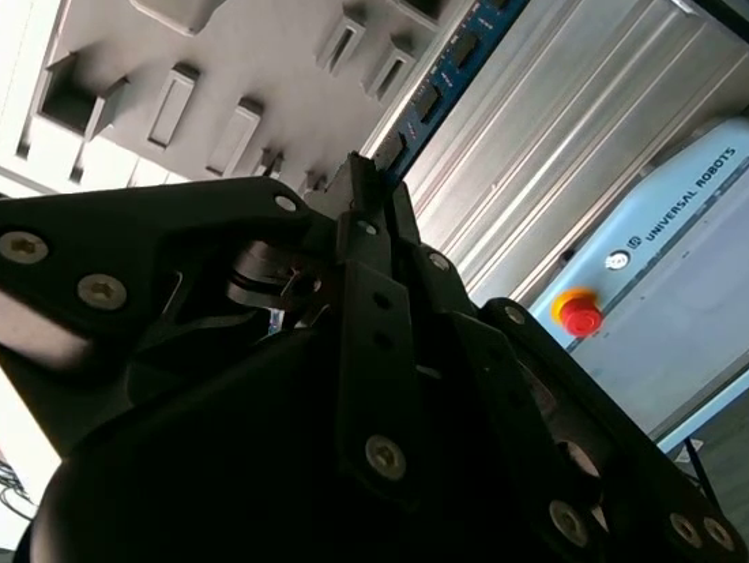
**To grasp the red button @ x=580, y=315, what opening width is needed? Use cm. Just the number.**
2.8

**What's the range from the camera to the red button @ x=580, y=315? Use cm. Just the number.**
40.1

